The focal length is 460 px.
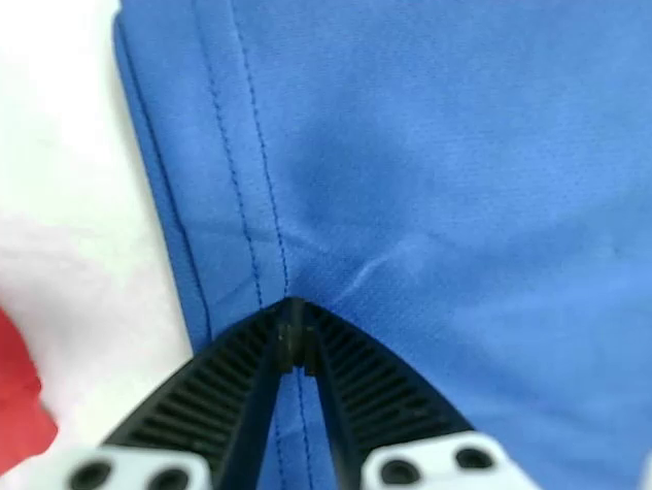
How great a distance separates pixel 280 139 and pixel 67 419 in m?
0.099

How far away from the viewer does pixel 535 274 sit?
4.63 inches

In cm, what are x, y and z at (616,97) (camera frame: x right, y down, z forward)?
(6.6, -3.4, 10.6)

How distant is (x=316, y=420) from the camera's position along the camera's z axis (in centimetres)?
12.6

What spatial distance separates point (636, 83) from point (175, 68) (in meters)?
0.103

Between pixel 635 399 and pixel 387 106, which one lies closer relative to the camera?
pixel 387 106

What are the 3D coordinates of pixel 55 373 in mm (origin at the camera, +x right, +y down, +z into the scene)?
(-74, 35, 127)

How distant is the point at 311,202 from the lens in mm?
111

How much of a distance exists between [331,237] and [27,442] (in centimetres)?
9.7

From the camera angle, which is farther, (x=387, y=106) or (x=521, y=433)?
(x=521, y=433)

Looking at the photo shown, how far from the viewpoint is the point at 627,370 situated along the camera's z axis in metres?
0.126

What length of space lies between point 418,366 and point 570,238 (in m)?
0.050

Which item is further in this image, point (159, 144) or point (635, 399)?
point (635, 399)

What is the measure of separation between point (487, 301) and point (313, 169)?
5.5 cm

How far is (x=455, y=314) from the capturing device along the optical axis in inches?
4.69

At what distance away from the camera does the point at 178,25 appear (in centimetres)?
9.9

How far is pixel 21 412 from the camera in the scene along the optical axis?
0.396 feet

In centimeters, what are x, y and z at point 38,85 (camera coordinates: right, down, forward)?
(-6.5, -3.6, 10.5)

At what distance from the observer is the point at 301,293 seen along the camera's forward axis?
11.7 centimetres

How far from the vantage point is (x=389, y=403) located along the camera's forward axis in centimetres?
8.7
